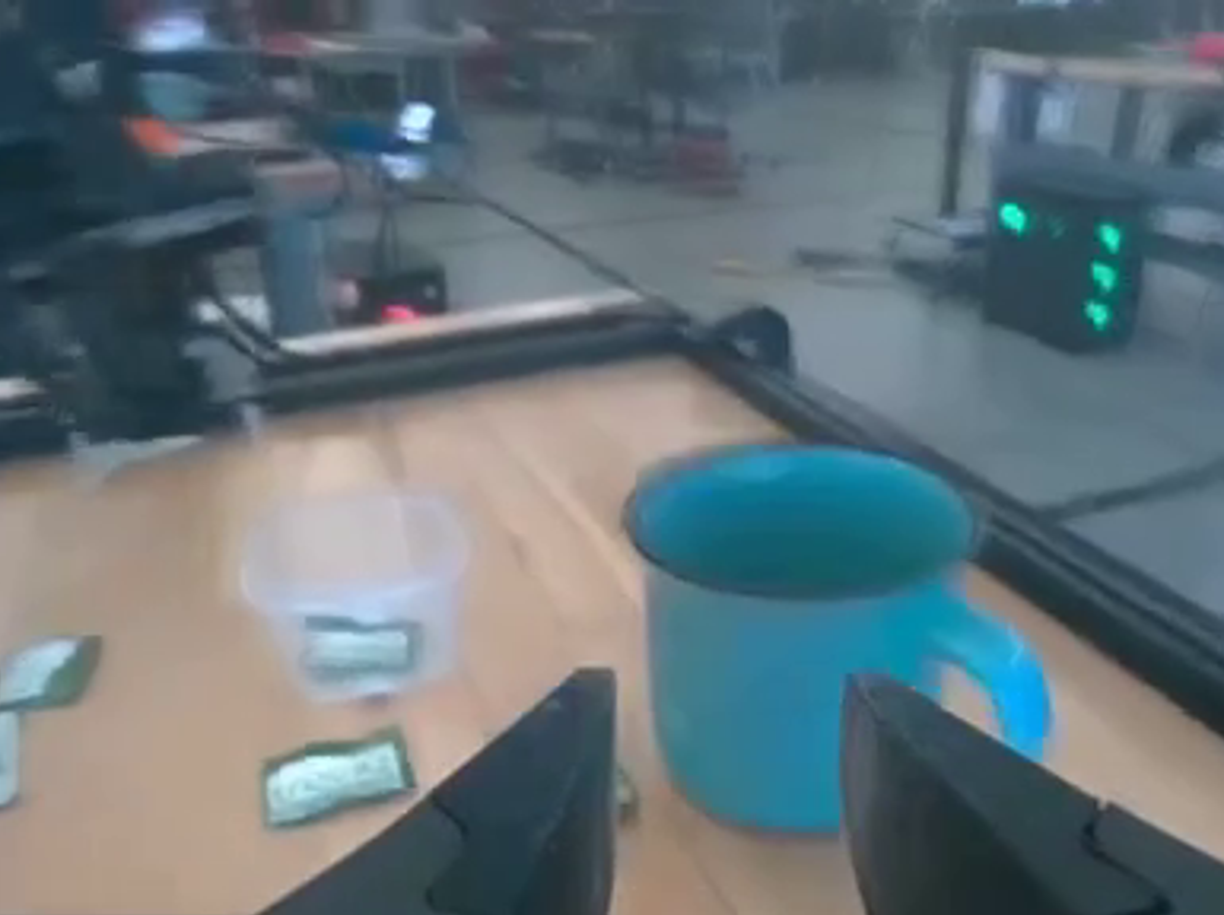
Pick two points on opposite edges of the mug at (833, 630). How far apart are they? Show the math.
Real size ≈ 10.3 cm
Edge pixels: (651, 655), (985, 611)
Apparent size = √((985 − 651)² + (655 − 611)²) = 337 px
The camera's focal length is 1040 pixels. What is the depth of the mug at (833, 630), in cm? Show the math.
Depth = focal length × real size / apparent size = 1040 × 10.3 / 337 = 31.8 cm
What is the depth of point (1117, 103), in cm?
341.1
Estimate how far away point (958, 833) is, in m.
0.076
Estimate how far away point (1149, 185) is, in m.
3.227
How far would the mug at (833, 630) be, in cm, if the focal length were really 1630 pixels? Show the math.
Depth = focal length × real size / apparent size = 1630 × 10.3 / 337 = 49.8 cm
